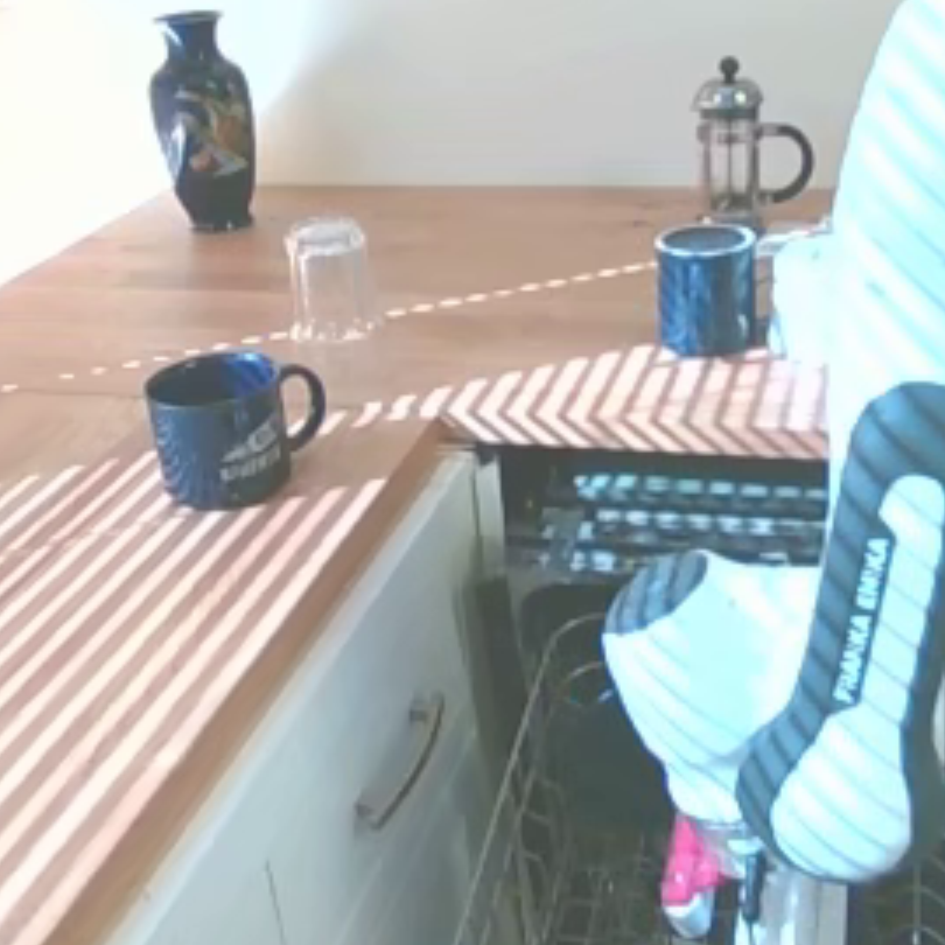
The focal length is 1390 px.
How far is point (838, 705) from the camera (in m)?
0.634
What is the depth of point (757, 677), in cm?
75.1
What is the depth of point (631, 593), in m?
0.772
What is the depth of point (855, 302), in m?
0.628
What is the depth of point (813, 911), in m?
0.792
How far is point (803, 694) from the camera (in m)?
0.646
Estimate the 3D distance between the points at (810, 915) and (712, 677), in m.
0.165
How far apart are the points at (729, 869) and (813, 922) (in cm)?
5.5
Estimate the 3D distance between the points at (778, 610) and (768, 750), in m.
0.097
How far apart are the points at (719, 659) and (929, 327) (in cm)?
23.1
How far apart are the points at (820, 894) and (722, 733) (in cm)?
14.0
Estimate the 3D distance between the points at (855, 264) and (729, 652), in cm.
23.2
